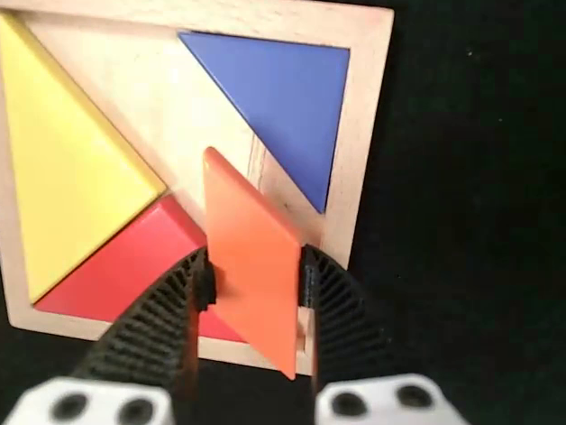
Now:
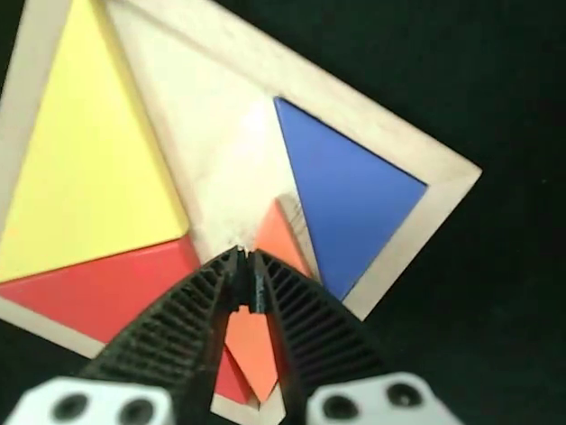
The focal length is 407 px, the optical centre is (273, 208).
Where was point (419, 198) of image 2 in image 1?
[347, 65]
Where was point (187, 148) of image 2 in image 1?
[132, 114]
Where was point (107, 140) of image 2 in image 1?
[66, 133]
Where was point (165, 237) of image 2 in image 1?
[144, 202]
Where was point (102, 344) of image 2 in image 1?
hidden
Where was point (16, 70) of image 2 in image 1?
out of view
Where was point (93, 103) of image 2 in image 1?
[43, 106]
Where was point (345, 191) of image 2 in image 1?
[276, 91]
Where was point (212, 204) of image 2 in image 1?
[175, 158]
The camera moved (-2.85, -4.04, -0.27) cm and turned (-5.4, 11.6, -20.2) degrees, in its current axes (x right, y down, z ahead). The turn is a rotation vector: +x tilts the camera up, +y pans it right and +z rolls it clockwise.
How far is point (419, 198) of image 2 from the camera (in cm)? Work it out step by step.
Match in image 1: (347, 65)
Lens distortion: small
Corrected for the turn = (347, 65) rotated by (5.4, -11.6, 20.2) degrees = (318, 47)
Shift in y = 47 - 198 = -151 px
Pixels from centre = 47 - 208 = -161 px
Depth = (focal length × move down - pixels from centre × move ahead) / shift = (407 × (-4.04) - (-161) × (-0.27)) / (-151) = (-1644.28 - 43.47) / (-151) = -1687.75 / (-151) = 11.2 cm
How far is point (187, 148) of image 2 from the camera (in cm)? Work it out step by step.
Match in image 1: (132, 114)
Lens distortion: small
Corrected for the turn = (132, 114) rotated by (5.4, -11.6, 20.2) degrees = (82, -2)
Shift in y = -2 - 148 = -150 px
Pixels from centre = -2 - 208 = -210 px
Depth = (focal length × move down - pixels from centre × move ahead) / shift = (407 × (-4.04) - (-210) × (-0.27)) / (-150) = (-1644.28 - 56.7) / (-150) = -1700.98 / (-150) = 11.3 cm
